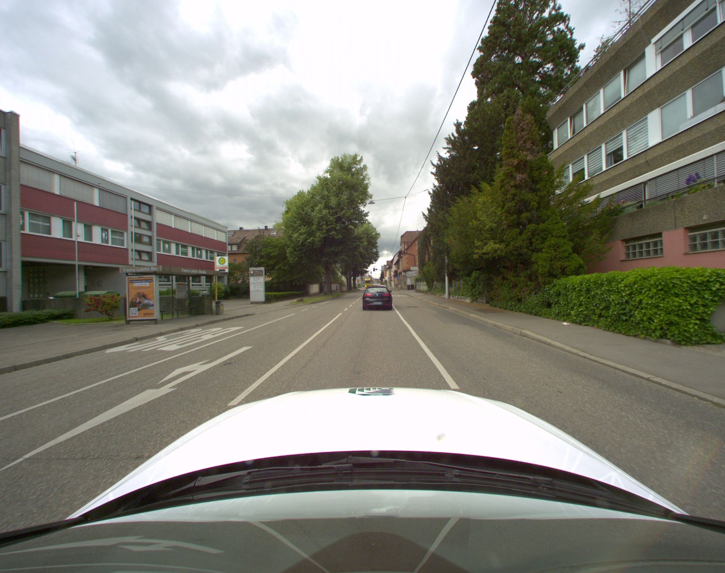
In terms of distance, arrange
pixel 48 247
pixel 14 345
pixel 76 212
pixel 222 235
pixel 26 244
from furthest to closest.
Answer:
pixel 222 235 → pixel 76 212 → pixel 48 247 → pixel 26 244 → pixel 14 345

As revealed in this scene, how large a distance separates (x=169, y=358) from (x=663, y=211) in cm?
1475

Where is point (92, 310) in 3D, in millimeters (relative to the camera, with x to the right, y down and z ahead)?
(-13285, 1146, 13862)

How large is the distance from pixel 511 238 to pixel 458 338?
17.2 feet

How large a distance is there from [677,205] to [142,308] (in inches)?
771

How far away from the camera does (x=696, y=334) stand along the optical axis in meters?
5.58

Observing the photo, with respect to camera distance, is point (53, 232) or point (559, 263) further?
point (53, 232)

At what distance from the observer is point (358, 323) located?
10812mm

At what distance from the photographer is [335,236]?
101 ft

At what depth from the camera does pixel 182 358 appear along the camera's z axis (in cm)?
676

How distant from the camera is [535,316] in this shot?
10016 millimetres

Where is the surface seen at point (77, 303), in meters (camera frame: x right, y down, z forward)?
(-16.74, 0.98, 16.56)

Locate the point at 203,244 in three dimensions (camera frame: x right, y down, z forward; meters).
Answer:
(-20.24, -5.35, 35.55)

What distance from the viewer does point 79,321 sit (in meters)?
15.6

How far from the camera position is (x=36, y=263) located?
733 inches

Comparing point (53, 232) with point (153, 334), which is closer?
point (153, 334)

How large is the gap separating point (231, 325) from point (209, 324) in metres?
1.48

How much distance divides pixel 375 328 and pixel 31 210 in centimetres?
2413

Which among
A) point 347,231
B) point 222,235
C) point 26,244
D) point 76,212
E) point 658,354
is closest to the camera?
point 658,354

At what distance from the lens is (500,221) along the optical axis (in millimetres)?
10871

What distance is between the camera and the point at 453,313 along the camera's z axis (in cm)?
1373

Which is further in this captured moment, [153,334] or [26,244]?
[26,244]

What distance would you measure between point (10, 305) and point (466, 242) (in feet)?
83.2
